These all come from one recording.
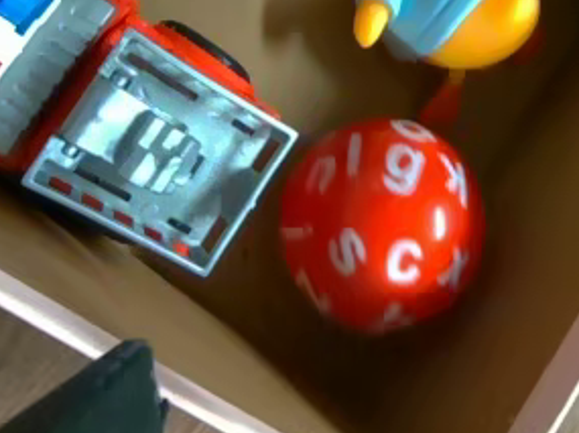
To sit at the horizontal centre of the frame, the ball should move left.
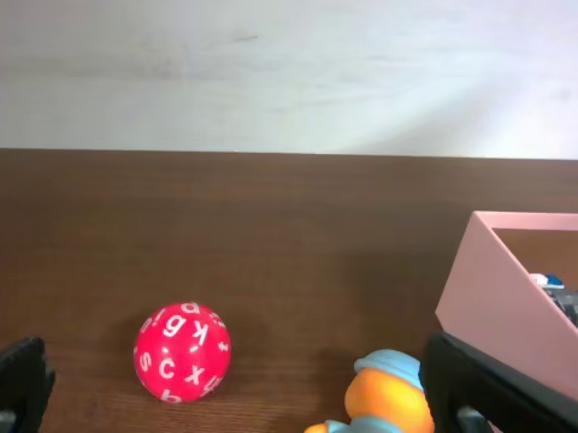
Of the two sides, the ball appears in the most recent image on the left.
